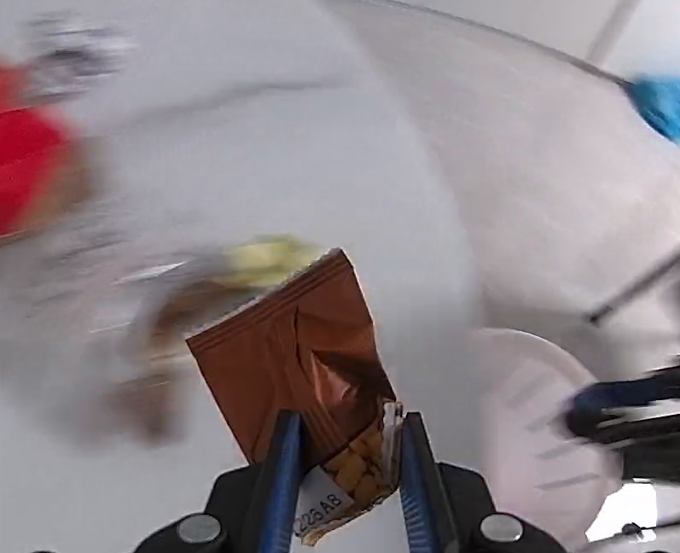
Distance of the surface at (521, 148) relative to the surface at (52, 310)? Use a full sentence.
Taking depth into account, the surface at (52, 310) and the surface at (521, 148) are 163 cm apart.
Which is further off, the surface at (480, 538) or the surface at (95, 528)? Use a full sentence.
Of the surface at (480, 538) and the surface at (95, 528), the more remote from the camera is the surface at (95, 528).
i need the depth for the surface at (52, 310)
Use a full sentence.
The camera depth at the surface at (52, 310) is 24 cm.
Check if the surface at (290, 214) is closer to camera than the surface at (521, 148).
yep
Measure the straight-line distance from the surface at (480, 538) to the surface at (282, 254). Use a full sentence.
A string stretched from the surface at (480, 538) to the surface at (282, 254) would measure 20 cm.
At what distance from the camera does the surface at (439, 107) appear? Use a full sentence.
Relative to the camera, the surface at (439, 107) sits at a depth of 163 cm.
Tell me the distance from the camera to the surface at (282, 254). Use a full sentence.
Along the camera's viewing axis, the surface at (282, 254) is 26 cm out.
